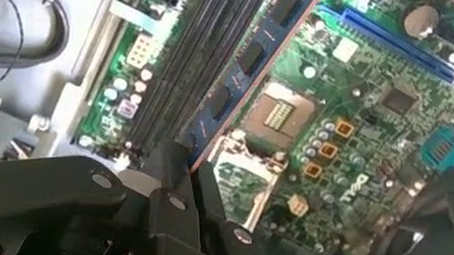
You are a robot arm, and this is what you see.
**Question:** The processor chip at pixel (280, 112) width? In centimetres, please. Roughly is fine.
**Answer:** 4 centimetres

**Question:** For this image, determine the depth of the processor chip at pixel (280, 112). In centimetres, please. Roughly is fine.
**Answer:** It's 35 centimetres away.

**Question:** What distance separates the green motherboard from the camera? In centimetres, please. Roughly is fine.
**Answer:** Somewhere near 34 centimetres.

